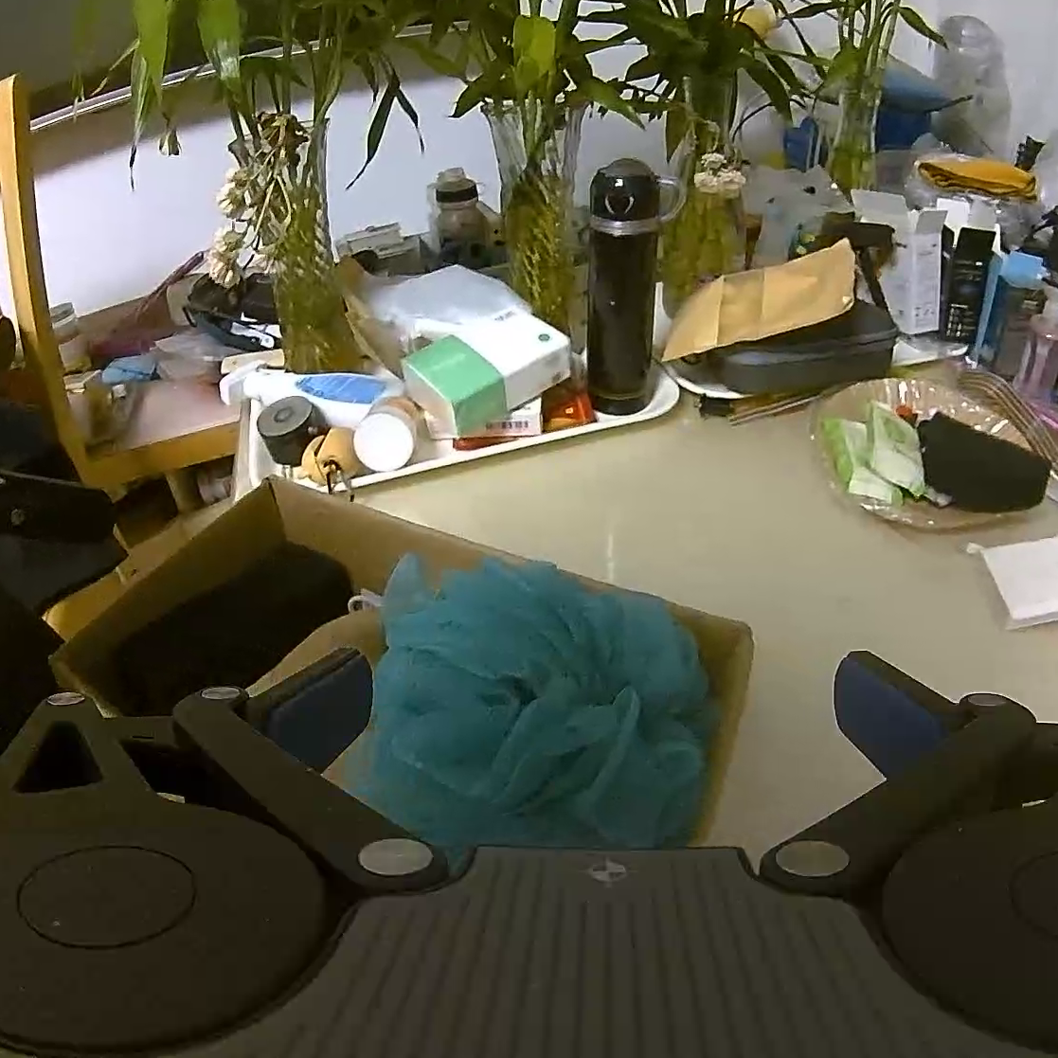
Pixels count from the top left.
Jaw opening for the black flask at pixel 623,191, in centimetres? The span of the black flask at pixel 623,191 from edge to edge is 6.3 centimetres.
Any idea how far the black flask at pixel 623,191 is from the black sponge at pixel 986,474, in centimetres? Straight-line distance, the black flask at pixel 623,191 to the black sponge at pixel 986,474: 40.1 centimetres.
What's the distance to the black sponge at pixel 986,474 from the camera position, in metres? From the lens, the black sponge at pixel 986,474 is about 0.557 metres away.
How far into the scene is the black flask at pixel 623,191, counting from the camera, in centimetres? The camera is separated from the black flask at pixel 623,191 by 58.3 centimetres.
